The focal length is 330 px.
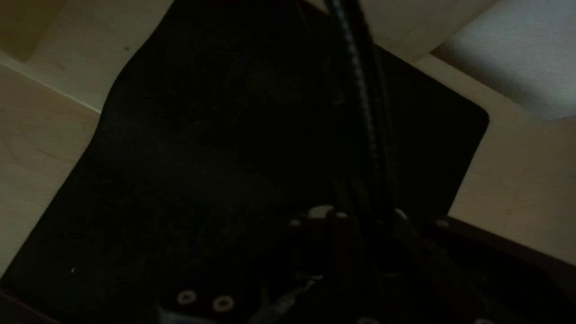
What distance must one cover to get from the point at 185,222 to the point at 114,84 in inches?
6.65

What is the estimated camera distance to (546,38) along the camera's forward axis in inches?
14.41

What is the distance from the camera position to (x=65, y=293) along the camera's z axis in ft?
1.12

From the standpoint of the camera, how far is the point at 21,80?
0.35 meters

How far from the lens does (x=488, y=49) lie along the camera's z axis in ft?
1.38

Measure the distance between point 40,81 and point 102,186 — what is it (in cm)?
12.9

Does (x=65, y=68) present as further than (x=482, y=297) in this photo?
Yes

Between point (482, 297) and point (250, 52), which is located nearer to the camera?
point (482, 297)

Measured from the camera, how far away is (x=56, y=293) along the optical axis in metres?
0.34

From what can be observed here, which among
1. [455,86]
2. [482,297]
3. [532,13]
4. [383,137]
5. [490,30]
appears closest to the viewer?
[482,297]

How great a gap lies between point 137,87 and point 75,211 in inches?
5.77

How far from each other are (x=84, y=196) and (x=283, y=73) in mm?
258

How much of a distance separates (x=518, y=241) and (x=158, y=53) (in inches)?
19.80

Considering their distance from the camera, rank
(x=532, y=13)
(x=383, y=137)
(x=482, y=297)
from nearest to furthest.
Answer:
(x=482, y=297), (x=383, y=137), (x=532, y=13)

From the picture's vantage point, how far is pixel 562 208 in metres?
0.44

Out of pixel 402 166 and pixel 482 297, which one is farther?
pixel 402 166

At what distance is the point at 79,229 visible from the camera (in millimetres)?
346

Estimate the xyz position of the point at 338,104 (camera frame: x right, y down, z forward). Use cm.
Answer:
(6.0, -7.1, 39.4)

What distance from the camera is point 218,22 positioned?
386 millimetres

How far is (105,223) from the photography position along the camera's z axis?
0.35 meters

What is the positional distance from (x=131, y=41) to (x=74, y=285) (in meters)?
0.27

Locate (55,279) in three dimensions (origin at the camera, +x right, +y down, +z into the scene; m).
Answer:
(-0.239, 0.119, 0.340)

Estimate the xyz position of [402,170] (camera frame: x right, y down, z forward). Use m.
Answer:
(0.143, 0.008, 0.413)
